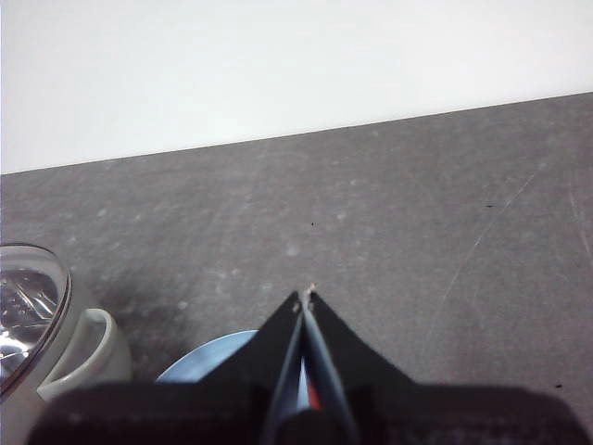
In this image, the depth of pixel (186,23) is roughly 27.4in.
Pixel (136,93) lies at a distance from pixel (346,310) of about 23.4in.
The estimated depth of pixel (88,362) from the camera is 11.4in.
